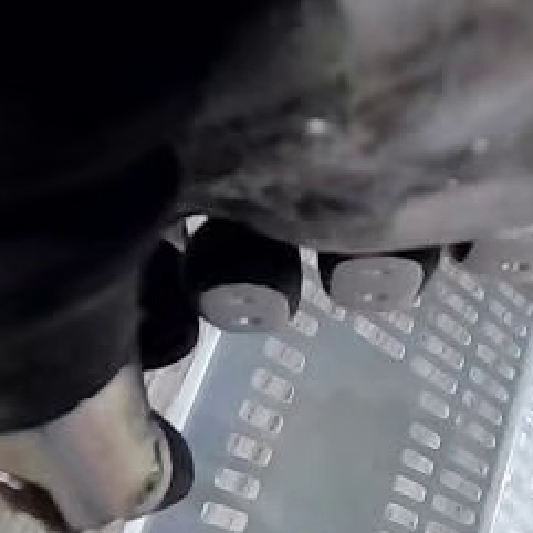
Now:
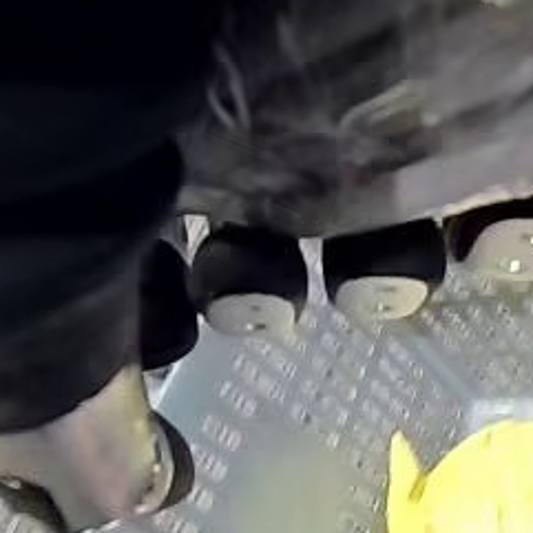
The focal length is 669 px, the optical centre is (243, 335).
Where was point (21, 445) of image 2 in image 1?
on the gripper
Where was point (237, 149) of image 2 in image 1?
on the gripper
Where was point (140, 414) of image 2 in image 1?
on the gripper
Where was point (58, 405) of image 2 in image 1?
on the gripper
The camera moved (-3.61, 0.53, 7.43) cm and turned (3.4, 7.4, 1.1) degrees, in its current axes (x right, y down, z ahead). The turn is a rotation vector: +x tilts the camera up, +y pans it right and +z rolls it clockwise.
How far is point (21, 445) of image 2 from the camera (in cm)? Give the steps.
In image 1: it moves with the camera, so can't triangulate
Estimated depth ≈ 7.9 cm
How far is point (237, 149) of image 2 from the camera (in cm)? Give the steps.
In image 1: it moves with the camera, so can't triangulate
Estimated depth ≈ 7.2 cm
